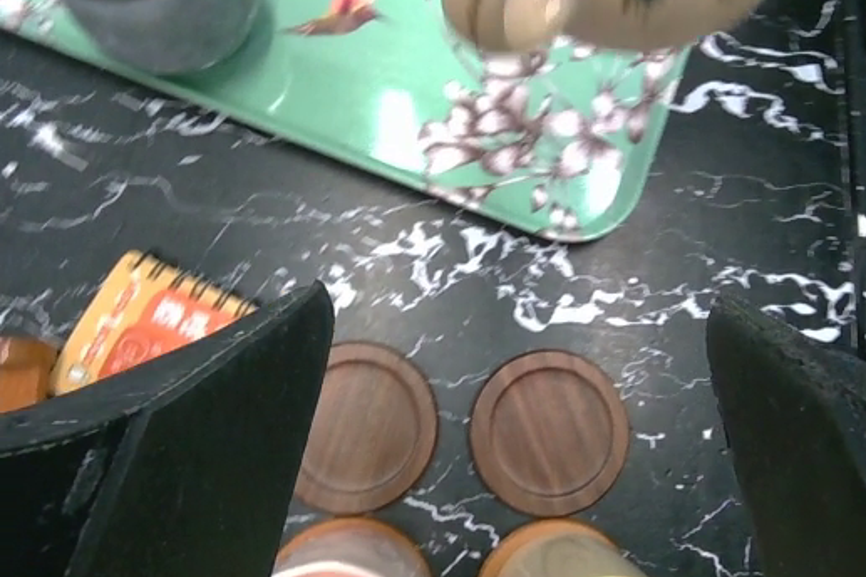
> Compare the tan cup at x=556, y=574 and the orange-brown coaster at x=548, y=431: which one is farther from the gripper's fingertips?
The orange-brown coaster.
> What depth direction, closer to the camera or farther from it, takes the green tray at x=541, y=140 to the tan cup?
Closer.
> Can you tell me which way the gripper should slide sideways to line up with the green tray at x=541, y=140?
Right.
